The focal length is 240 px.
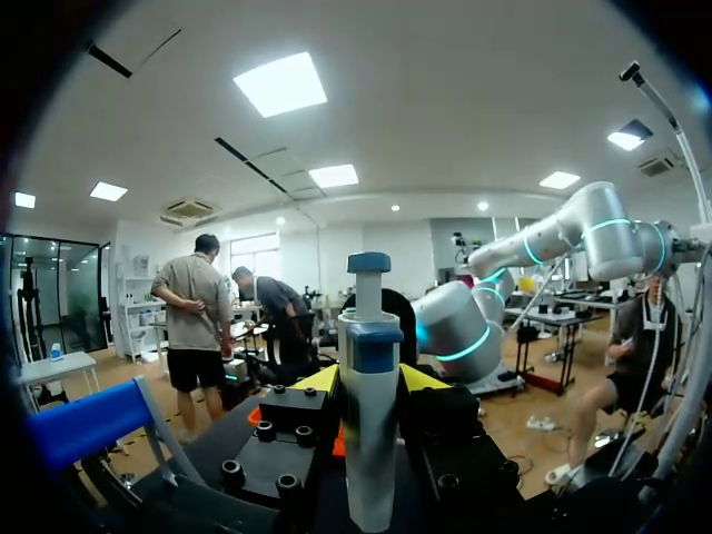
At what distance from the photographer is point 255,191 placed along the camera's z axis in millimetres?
3208

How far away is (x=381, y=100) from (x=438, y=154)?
124.4 centimetres

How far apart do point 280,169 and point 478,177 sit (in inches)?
115.95

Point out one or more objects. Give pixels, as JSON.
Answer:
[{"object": "pipette", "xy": [369, 446]}]

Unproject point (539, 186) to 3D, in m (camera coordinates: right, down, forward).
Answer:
(3.132, -1.686, 3.235)

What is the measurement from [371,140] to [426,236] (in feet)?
10.921

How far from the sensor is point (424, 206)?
440.9 cm

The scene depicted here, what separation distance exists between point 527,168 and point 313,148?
304.2 cm

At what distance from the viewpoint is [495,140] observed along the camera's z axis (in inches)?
83.63

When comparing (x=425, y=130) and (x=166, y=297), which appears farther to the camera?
(x=425, y=130)

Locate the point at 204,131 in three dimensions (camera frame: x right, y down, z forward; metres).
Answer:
(-1.544, -1.390, 1.505)

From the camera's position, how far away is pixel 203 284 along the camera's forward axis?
1228 mm

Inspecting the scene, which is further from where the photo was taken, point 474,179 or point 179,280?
point 474,179

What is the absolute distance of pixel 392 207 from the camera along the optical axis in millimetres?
4399

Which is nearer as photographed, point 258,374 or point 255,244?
point 258,374

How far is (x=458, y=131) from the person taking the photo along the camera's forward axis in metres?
2.053

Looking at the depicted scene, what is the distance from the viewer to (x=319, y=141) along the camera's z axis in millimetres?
2194

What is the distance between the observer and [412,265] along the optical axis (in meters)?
5.267
